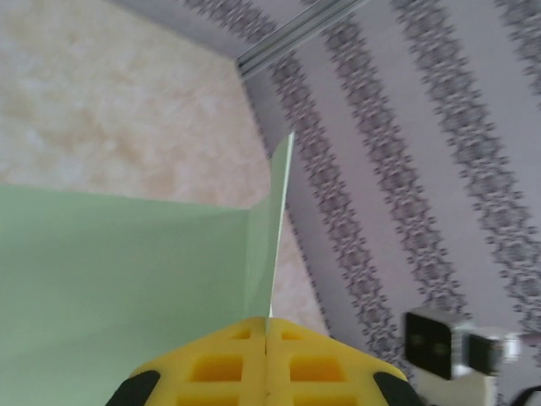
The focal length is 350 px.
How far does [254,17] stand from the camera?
2.078ft

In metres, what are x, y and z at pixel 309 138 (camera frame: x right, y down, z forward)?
(0.081, -0.133, 0.714)

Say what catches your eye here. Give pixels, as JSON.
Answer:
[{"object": "paper plane", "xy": [120, 276]}]

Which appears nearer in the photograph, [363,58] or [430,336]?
[430,336]

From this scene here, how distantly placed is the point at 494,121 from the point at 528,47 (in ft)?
0.376

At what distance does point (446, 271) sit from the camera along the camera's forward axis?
24.16 inches

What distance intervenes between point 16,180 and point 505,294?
0.690 m

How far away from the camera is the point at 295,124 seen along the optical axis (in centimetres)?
72.4

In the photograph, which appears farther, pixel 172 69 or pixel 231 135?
pixel 231 135

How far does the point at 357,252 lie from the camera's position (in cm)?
68.7

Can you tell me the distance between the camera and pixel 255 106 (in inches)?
29.31

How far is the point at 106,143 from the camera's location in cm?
37.2

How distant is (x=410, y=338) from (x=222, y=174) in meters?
0.374

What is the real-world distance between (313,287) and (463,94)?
44.6cm

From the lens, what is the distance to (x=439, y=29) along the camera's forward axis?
592 mm

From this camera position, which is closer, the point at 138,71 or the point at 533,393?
the point at 533,393

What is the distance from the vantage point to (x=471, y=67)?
1.882 ft

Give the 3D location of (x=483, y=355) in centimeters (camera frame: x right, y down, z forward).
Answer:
(12.9, 9.2, 20.7)
